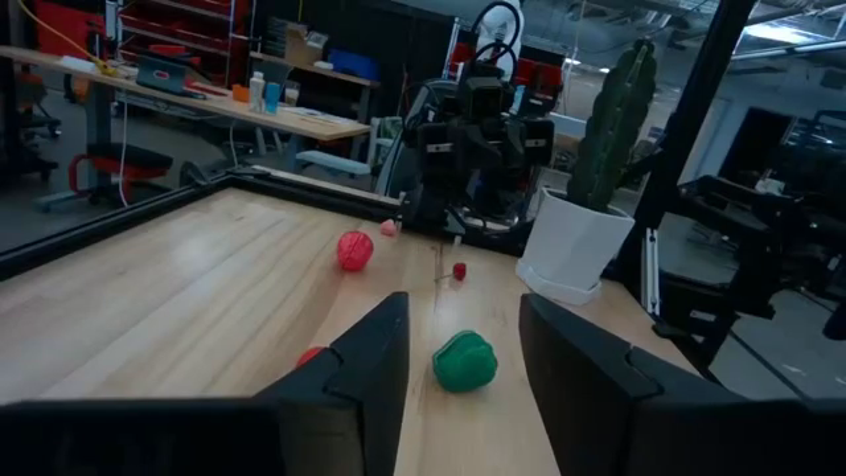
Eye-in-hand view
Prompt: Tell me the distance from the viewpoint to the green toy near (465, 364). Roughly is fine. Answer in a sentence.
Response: Its depth is about 0.38 m.

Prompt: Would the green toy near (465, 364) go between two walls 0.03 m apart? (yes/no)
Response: no

